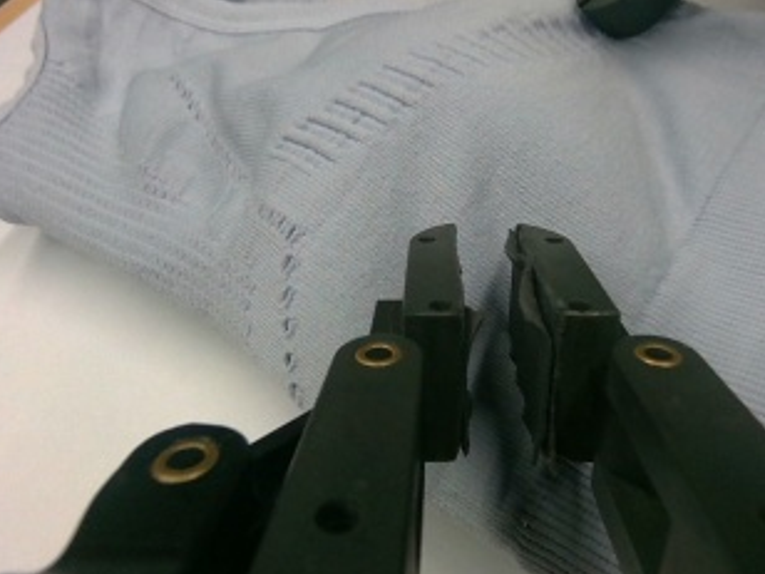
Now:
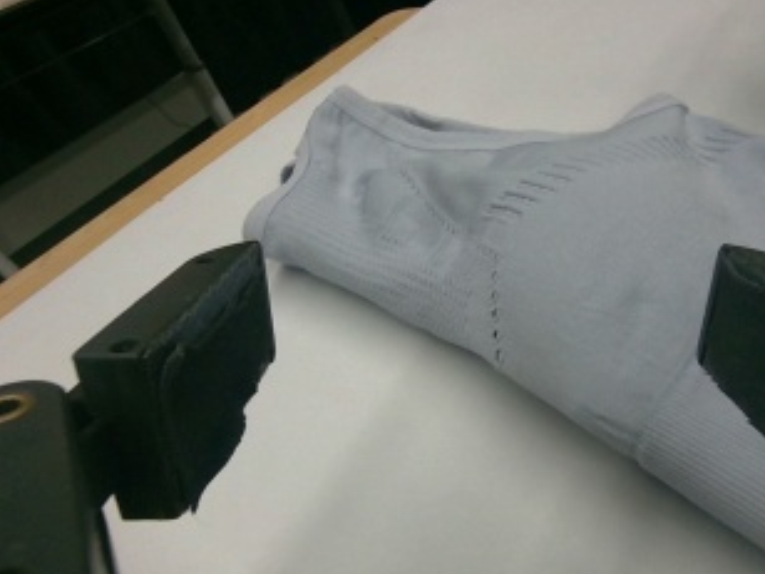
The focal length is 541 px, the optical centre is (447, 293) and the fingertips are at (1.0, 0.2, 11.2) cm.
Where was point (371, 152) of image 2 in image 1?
[149, 41]
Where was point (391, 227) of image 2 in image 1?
[157, 170]
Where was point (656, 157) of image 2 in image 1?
[542, 54]
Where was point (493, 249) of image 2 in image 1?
[286, 217]
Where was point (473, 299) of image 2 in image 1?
[257, 298]
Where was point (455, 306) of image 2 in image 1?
[236, 307]
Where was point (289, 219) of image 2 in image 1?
[7, 162]
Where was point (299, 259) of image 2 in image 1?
[36, 224]
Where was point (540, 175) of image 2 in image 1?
[362, 89]
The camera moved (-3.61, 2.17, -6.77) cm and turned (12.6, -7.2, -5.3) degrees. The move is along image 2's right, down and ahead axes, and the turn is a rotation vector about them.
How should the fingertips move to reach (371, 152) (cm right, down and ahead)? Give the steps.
In image 1: (149, 41)
Lens distortion: small
Corrected for the turn = (149, 41) rotated by (-12.6, 7.2, 5.3) degrees = (266, 164)
Disparity in x = 266 - 371 = -105 px
Pixels from centre = 266 - 447 = -181 px
Depth = (focal length · move right - pixels from centre · move ahead) / disparity = (541 · (-3.61) - (-181) · (-6.77)) / (-105) = (-1953.01 - 1225.37) / (-105) = -3178.38 / (-105) = 30.3 cm
Right of the camera = (x - centre x) · depth / focal length = (371 - 447) · 30.3 / 541 = -4.3 cm
Down from the camera = (y - centre y) · depth / focal length = (152 - 293) · 30.3 / 541 = -7.9 cm
Offset = (right, down, depth) - fingertips = (-4.3, -7.9, 30.3) - (1.0, 0.2, 11.2) = (-5.3, -8.1, 19.1) cm
Between the fingers? no
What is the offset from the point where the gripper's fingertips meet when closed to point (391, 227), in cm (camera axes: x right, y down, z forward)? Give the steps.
In image 1: (157, 170)
Lens distortion: small
Corrected for the turn = (157, 170) rotated by (-12.6, 7.2, 5.3) degrees = (252, 273)
Disparity in x = 252 - 391 = -139 px
Pixels from centre = 252 - 447 = -195 px
Depth = (focal length · move right - pixels from centre · move ahead) / disparity = (541 · (-3.61) - (-195) · (-6.77)) / (-139) = (-1953.01 - 1320.15) / (-139) = -3273.16 / (-139) = 23.5 cm
Right of the camera = (x - centre x) · depth / focal length = (391 - 447) · 23.5 / 541 = -2.4 cm
Down from the camera = (y - centre y) · depth / focal length = (227 - 293) · 23.5 / 541 = -2.9 cm
Offset = (right, down, depth) - fingertips = (-2.4, -2.9, 23.5) - (1.0, 0.2, 11.2) = (-3.4, -3.1, 12.3) cm
Between the fingers? no
